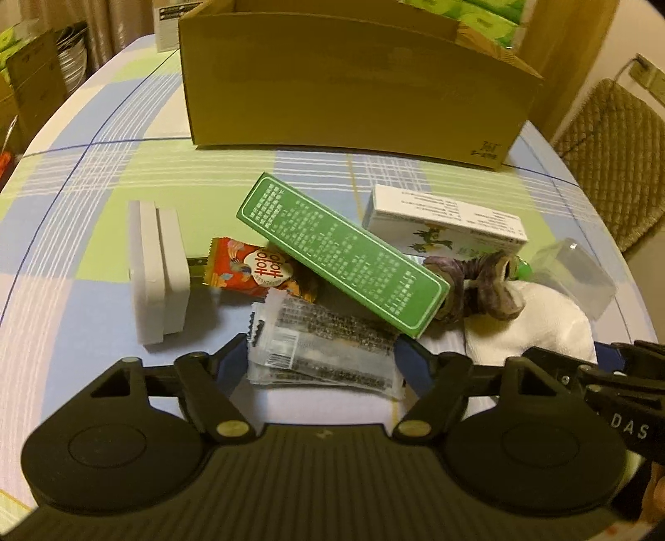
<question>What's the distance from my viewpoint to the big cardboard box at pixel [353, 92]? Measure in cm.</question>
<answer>22.7 cm</answer>
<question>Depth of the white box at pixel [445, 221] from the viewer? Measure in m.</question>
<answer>0.196 m</answer>
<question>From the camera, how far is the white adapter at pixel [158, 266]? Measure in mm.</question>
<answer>120 mm</answer>
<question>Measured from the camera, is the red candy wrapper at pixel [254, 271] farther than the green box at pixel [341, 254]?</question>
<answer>yep</answer>
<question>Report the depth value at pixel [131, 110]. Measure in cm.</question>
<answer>29.3 cm</answer>
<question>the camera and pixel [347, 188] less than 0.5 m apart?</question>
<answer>yep</answer>
